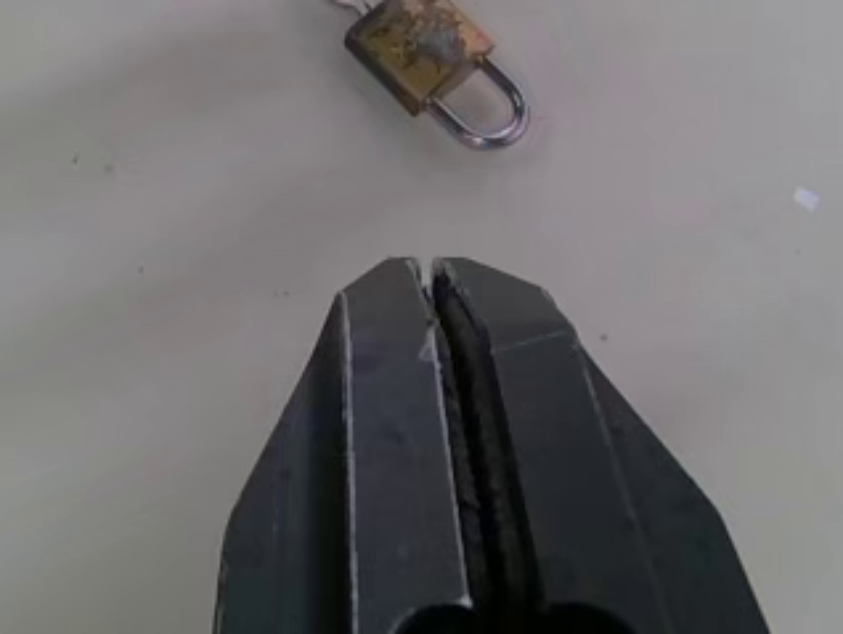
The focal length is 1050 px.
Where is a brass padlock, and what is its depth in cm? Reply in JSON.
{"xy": [417, 41], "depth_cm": 20.2}
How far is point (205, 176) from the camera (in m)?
0.191
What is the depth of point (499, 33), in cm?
21.0
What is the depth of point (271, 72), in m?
0.201
